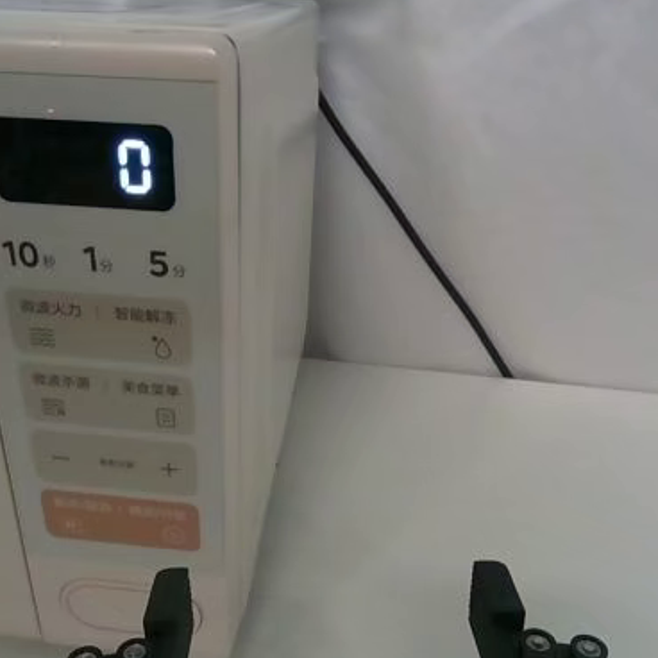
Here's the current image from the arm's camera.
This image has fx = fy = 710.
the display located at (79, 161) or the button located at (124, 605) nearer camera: the display
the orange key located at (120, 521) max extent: 2.3 inches
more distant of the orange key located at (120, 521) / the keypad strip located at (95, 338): the orange key
